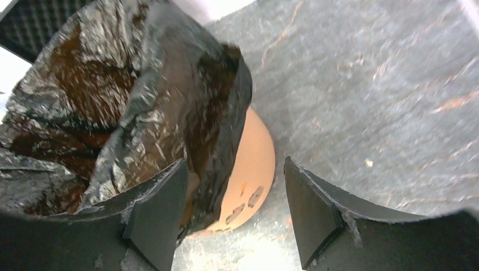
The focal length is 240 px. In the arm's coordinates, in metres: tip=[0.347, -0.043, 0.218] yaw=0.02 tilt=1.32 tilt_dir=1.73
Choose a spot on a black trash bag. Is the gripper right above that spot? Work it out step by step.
Black trash bag: pixel (99, 78)
Where the gripper would land: (317, 202)
Gap right in the image ≈ -0.202 m
Gap up in the image ≈ 0.142 m
Image right, in the arm's axes = (cos(yaw), sin(yaw)) = (cos(0.02), sin(0.02)) = (1.000, 0.020)
Image up, in the arm's axes = (-sin(yaw), cos(yaw)) = (-0.020, 1.000)
Move = gap right × image right + gap up × image up = -0.202 × (1.000, 0.020) + 0.142 × (-0.020, 1.000) = (-0.205, 0.138) m
Goal = tip + move = (0.347, -0.043) + (-0.205, 0.138) = (0.142, 0.095) m
Length of the move = √((-0.205)² + 0.138²) = 0.247 m
Lined up (within 0.02 m)? 0.247 ≥ 0.02, so no
